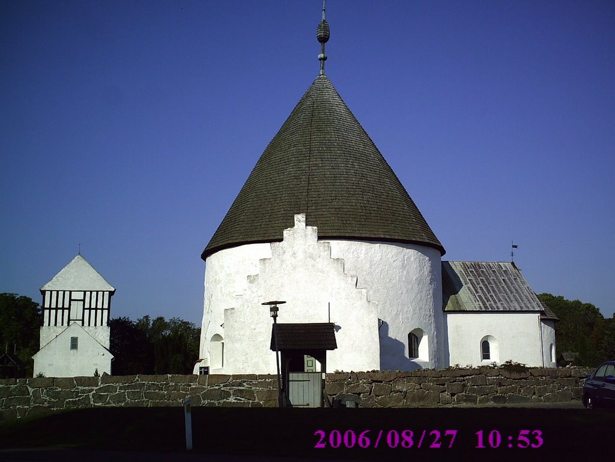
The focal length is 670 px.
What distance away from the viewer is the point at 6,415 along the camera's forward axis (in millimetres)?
16266

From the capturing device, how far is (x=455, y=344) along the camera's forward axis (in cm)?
2734

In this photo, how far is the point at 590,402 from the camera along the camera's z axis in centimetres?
1623

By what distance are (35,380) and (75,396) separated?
1.05 meters

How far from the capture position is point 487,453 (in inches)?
419

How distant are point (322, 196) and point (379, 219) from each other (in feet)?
7.67

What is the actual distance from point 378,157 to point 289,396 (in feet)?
43.9

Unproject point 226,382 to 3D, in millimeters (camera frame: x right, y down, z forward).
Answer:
(-2044, 3809, 16766)

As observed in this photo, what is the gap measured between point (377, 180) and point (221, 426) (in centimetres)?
1566

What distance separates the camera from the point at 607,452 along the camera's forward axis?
10.5m

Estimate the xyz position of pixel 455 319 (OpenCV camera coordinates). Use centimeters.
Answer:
(614, 365, 2770)

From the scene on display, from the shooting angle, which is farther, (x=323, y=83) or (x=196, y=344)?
(x=196, y=344)

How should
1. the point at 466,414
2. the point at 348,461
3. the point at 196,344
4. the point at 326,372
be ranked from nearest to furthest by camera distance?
the point at 348,461
the point at 466,414
the point at 326,372
the point at 196,344

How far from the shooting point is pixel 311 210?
2506 cm

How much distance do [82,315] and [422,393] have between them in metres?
32.6

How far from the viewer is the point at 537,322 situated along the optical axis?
28922mm

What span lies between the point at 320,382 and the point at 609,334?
6819cm

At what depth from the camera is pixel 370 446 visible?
11367mm

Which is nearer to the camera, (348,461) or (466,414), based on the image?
(348,461)

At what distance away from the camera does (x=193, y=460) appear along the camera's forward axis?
10242 mm

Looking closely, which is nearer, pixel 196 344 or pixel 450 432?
pixel 450 432

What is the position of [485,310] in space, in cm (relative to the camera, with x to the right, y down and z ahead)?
(752, 336, 2817)

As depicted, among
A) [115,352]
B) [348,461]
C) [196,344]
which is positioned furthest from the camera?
[196,344]
